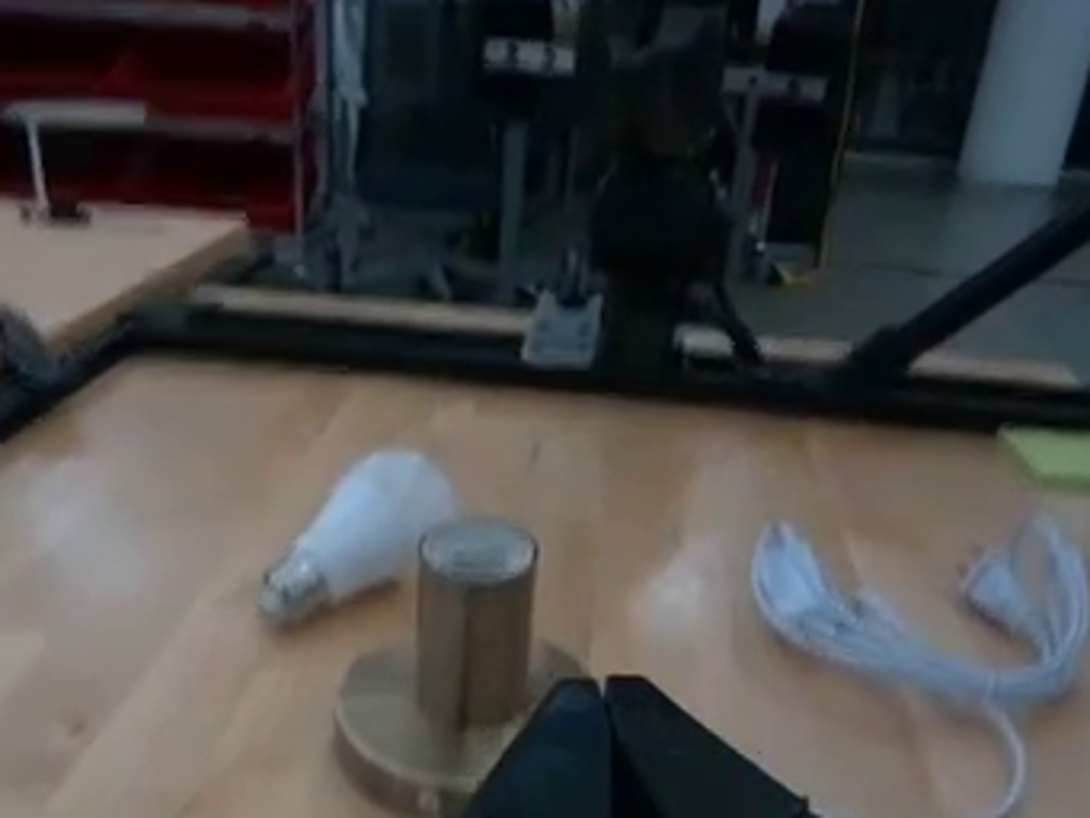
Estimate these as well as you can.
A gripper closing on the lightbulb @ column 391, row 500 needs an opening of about 4.2cm.
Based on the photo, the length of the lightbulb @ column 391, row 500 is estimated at 10.0cm.
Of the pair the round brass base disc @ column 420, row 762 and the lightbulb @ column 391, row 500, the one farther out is the lightbulb.
